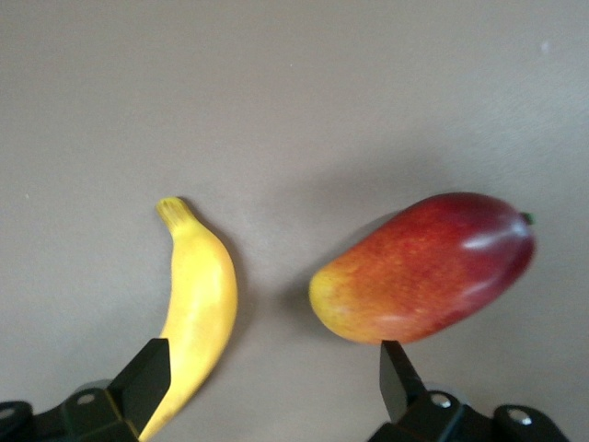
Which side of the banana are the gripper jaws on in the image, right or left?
right
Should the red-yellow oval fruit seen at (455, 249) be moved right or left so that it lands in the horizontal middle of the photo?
left
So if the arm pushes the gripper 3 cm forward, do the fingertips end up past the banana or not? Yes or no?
no
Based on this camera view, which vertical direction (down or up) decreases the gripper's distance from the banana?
up
